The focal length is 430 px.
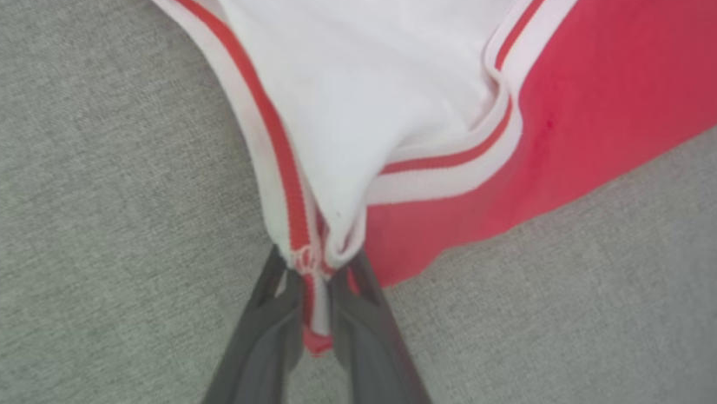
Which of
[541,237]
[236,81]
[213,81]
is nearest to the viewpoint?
[236,81]

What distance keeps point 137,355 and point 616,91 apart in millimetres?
194

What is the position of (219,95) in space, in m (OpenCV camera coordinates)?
(-0.046, -0.036, 0.139)

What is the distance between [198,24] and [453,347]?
137 mm

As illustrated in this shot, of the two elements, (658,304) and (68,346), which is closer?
(68,346)

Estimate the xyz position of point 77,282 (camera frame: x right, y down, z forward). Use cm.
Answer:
(-8.8, 2.5, 12.7)

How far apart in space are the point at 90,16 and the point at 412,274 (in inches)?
5.48

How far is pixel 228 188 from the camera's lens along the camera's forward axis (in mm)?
138

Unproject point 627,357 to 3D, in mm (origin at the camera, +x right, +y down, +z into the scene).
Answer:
(110, 63, 173)

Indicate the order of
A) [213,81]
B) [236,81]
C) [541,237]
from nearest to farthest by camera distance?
[236,81] < [213,81] < [541,237]

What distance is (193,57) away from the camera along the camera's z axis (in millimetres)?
138

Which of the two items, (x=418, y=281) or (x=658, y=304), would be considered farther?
(x=658, y=304)

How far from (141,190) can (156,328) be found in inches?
1.76

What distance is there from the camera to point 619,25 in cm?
16.4

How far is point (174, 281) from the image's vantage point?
0.435 feet

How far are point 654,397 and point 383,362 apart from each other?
17.4cm

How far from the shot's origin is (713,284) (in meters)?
0.183

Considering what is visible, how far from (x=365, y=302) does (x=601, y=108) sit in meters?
0.133

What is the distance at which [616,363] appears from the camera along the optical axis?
172 millimetres

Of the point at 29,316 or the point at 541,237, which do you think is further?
the point at 541,237

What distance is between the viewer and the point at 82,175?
0.424ft

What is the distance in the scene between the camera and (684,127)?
0.173m

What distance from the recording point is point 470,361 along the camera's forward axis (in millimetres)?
157
